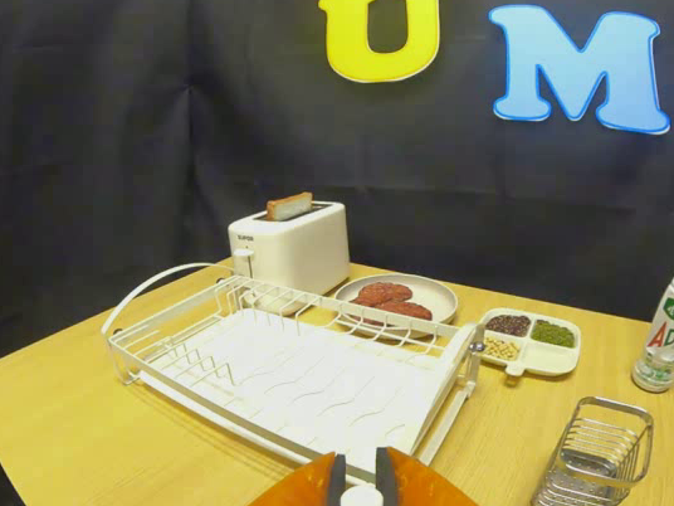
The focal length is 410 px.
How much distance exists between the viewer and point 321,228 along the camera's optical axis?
2.243ft

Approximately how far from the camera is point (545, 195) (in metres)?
0.70

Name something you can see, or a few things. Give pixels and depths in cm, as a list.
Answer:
- dish rack [292, 370]: 48.3 cm

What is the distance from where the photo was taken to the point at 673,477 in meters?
0.23

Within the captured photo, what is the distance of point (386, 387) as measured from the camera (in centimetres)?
43.9

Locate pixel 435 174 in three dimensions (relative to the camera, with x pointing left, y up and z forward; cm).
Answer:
(-19.5, 18.4, 79.9)

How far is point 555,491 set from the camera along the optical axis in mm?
233

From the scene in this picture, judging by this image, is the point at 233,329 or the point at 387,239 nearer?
the point at 233,329

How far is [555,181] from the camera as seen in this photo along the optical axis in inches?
27.02

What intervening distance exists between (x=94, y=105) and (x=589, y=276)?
1.15 metres

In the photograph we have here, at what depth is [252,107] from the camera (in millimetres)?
954

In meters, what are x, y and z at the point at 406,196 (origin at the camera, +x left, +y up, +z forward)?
(-0.143, 0.135, 0.842)

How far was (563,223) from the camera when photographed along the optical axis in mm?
698

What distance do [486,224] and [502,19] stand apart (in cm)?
48.5

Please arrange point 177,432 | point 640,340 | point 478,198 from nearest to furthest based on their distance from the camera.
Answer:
point 177,432, point 640,340, point 478,198

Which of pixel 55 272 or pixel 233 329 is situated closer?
pixel 233 329

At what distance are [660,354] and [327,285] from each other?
1.797 feet

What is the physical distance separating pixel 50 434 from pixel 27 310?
1.689ft
